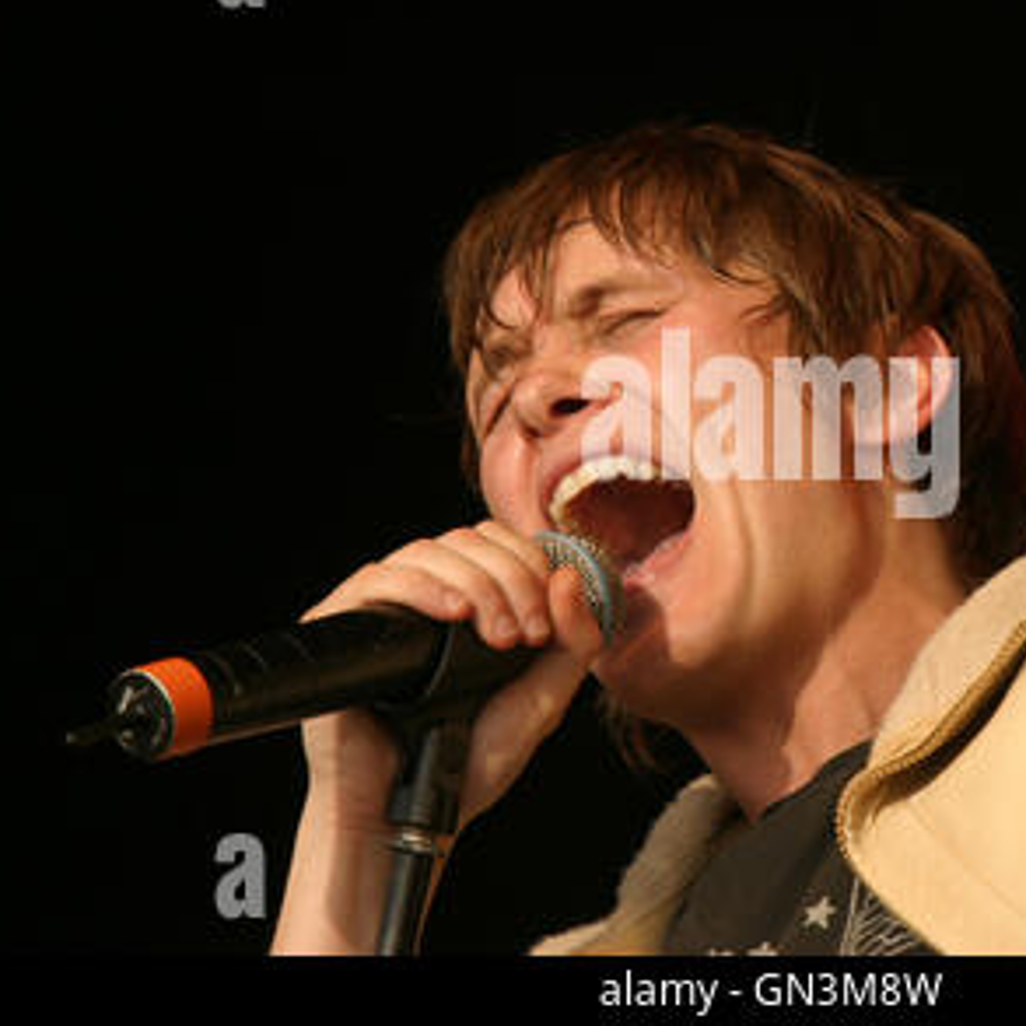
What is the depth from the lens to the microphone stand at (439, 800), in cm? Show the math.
Edges: (498, 649), (377, 953)
Actual size across the line of sight: about 10.6 cm
Size in pixels = sqrt((498 - 377)^2 + (953 - 649)^2) = 327 px
Focal length: about 6830 px
Distance from the camera = focal length * actual size / size in pixels = 6830 * 10.6 / 327 = 221.4 cm
